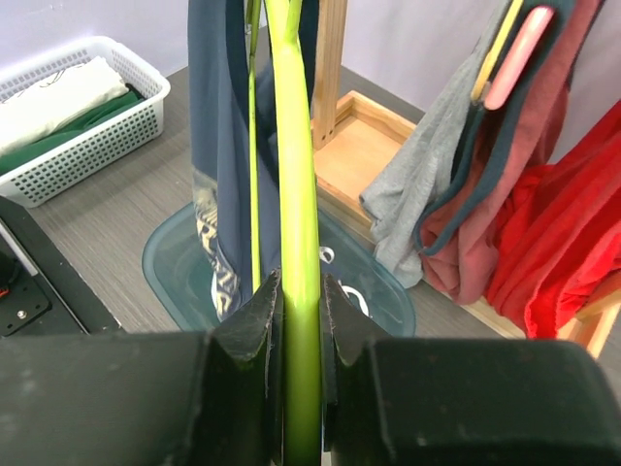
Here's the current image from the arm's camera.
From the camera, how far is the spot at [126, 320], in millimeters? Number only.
548
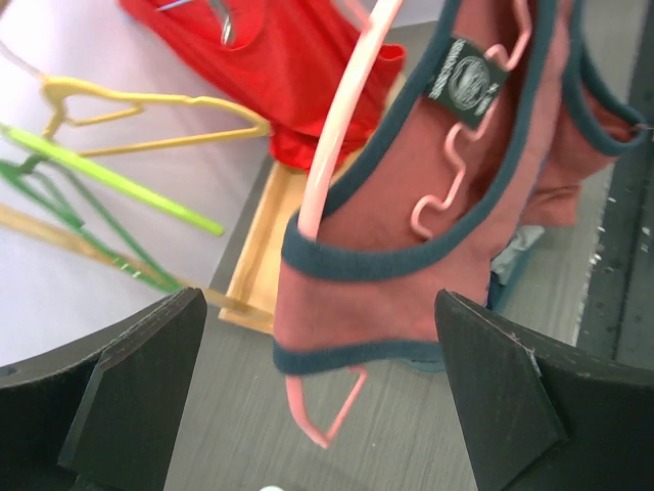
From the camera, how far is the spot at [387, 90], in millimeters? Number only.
681
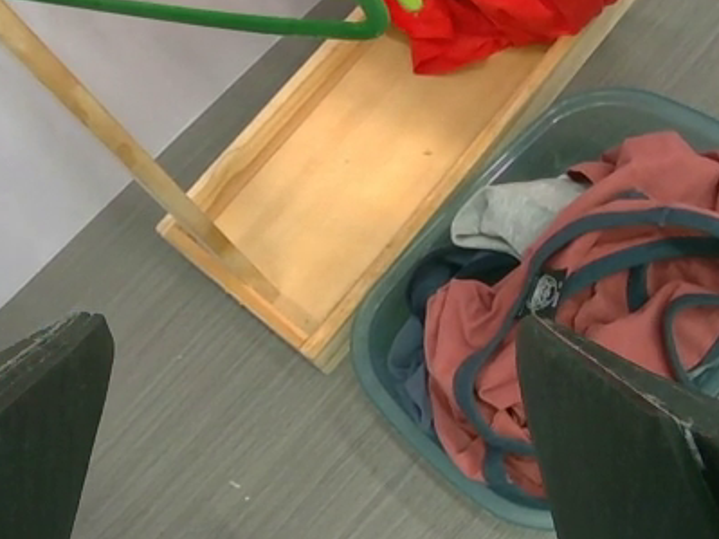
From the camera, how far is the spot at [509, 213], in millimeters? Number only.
566
